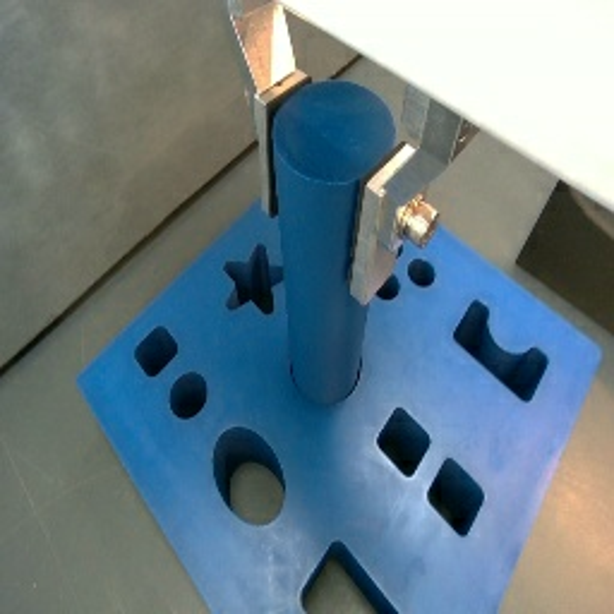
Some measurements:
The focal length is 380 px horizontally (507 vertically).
Which of the spot at <332, 447> and the spot at <253, 231> is the camera farther from?
[A] the spot at <332, 447> [B] the spot at <253, 231>

[B]

Give me the range from the camera to the spot at <68, 411>.
[A] 0.275 metres [B] 0.682 metres [C] 1.075 metres [D] 0.433 metres

[A]

Of the spot at <190, 181> and the spot at <344, 312>, is the latter farther from the camera?
[A] No [B] Yes

[A]

How far does the camera sit from the spot at <281, 169>?
[A] 0.084 metres [B] 0.121 metres [C] 0.174 metres [D] 0.249 metres

[B]

From the camera, how far is the spot at <356, 29>?
[A] 0.354 metres [B] 0.714 metres [C] 0.175 metres [D] 0.087 metres

[D]

